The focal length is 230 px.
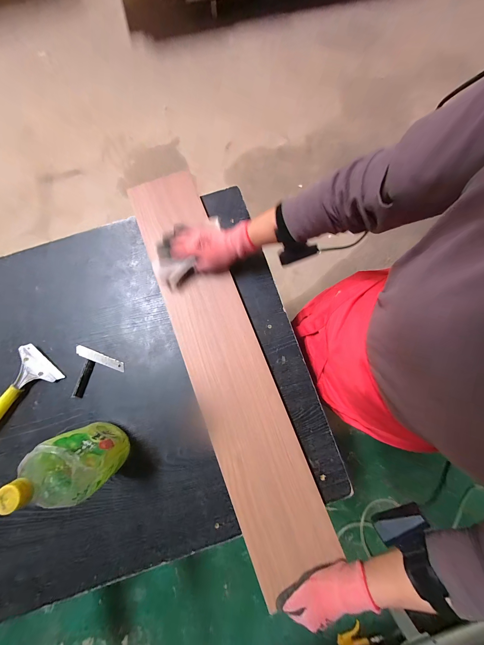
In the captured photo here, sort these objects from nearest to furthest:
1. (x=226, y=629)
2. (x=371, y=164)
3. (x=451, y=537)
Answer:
(x=371, y=164) → (x=451, y=537) → (x=226, y=629)

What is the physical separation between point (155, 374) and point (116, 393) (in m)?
0.083

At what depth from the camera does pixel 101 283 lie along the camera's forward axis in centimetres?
49.5

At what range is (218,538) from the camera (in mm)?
407

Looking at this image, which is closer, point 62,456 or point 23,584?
point 62,456

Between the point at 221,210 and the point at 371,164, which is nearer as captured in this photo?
the point at 371,164

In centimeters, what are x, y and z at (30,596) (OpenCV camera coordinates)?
(-36.7, 47.5, 39.6)

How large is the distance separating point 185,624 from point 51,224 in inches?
91.08

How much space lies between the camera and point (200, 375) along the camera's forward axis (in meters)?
0.441

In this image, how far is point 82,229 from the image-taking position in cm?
145.3

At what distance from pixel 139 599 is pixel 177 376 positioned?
141.0 cm

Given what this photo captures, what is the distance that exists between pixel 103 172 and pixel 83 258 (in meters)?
1.371

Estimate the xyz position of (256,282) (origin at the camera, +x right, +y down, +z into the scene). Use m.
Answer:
(0.032, -0.085, 0.490)

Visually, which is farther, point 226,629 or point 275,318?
point 226,629

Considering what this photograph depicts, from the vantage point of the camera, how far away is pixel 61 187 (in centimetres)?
153.8

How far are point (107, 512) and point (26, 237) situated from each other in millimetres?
1836

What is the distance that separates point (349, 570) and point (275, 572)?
117 millimetres

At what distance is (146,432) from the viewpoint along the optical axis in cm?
43.4

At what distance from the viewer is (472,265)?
158mm

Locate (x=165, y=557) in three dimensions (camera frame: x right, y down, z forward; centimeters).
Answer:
(-13.7, 41.9, 40.8)

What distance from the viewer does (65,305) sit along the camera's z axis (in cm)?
49.2

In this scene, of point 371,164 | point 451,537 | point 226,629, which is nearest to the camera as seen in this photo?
point 371,164

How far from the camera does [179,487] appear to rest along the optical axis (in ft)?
1.393
